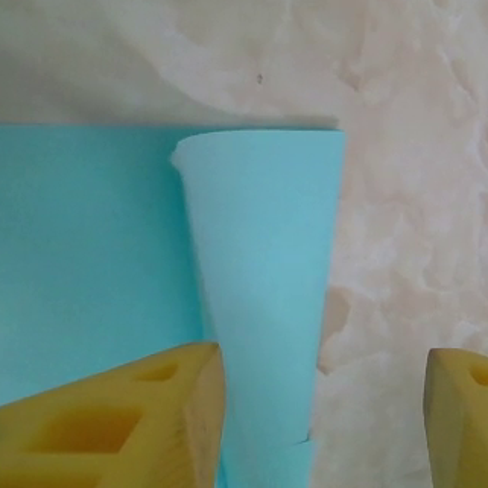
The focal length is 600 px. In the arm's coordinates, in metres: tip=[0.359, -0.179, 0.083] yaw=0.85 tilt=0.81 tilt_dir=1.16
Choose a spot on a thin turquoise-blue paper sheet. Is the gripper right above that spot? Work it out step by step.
Thin turquoise-blue paper sheet: pixel (119, 256)
Where the gripper would land: (120, 254)
Error right in the image ≈ -0.001 m
Error up in the image ≈ -0.001 m
Image right, in the arm's axes = (cos(yaw), sin(yaw)) = (cos(0.85), sin(0.85)) = (0.660, 0.751)
Image up, in the arm's axes = (-sin(yaw), cos(yaw)) = (-0.751, 0.660)
Move = error right × image right + error up × image up = -0.001 × (0.660, 0.751) + (-0.001) × (-0.751, 0.660) = (0.000, -0.001) m
Goal = tip + move = (0.359, -0.179) + (0.000, -0.001) = (0.359, -0.180) m
Length of the move = √(0.000² + (-0.001)²) = 0.001 m
Lined up (within 0.02 m)? 0.001 < 0.02, so yes
